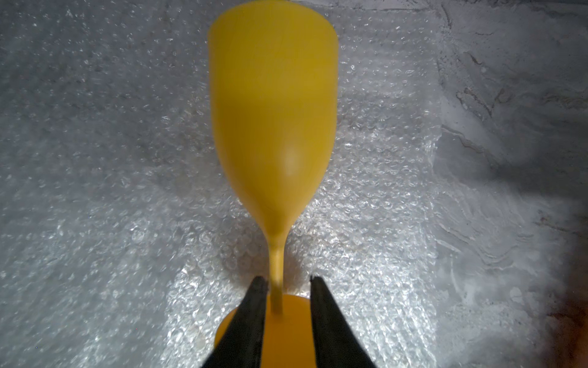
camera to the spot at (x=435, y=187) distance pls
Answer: about 18.4 cm
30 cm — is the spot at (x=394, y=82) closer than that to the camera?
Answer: yes
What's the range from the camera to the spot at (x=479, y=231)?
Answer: about 18.5 cm
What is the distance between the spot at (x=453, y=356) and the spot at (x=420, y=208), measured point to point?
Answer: about 12.0 cm
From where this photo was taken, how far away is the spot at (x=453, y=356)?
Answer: about 17.6 cm
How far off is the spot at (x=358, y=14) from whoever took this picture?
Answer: about 18.8 cm
